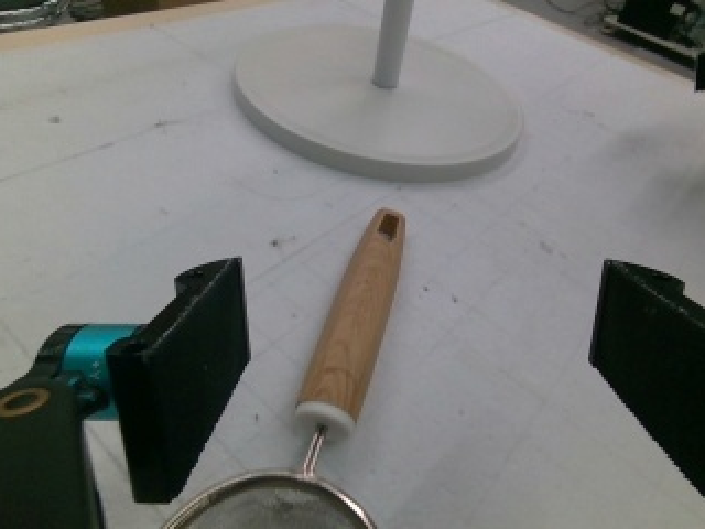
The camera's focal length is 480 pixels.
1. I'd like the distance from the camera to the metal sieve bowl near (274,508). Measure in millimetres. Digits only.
149
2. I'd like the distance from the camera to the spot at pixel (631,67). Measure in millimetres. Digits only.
508
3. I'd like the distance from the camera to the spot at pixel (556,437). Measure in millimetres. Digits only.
183
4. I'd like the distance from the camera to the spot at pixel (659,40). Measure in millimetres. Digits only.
2543
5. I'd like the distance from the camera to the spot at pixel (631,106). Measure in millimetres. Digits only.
427
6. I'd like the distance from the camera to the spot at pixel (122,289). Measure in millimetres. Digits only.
202
